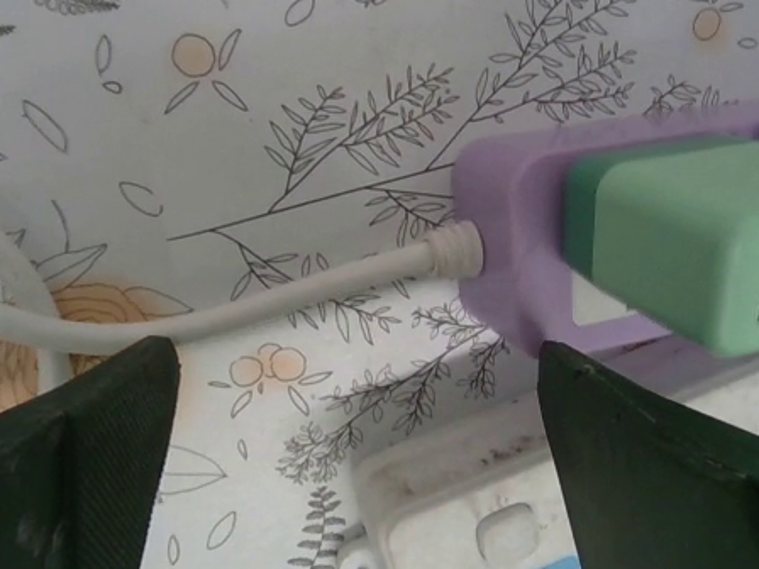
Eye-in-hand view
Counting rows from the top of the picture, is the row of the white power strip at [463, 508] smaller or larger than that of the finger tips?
The row number is larger for the white power strip at [463, 508].

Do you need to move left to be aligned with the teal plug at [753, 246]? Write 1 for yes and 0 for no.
0

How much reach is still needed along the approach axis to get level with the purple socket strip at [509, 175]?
Approx. 2.5cm.

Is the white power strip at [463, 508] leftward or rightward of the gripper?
I'm going with right.

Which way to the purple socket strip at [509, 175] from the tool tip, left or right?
Right, I think.

